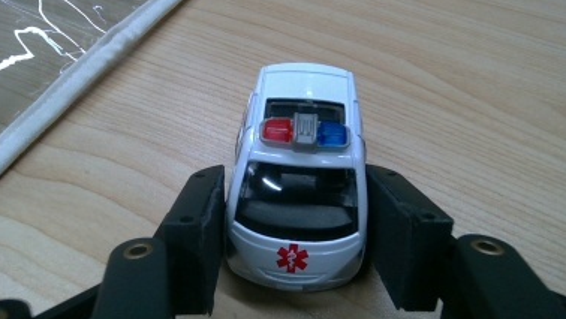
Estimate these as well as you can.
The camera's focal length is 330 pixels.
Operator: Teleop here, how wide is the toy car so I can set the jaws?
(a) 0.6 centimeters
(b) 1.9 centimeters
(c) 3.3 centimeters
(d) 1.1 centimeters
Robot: (c) 3.3 centimeters
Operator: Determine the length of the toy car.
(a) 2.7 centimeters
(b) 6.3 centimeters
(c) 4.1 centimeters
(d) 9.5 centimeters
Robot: (b) 6.3 centimeters
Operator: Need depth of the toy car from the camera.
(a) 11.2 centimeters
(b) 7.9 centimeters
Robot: (b) 7.9 centimeters
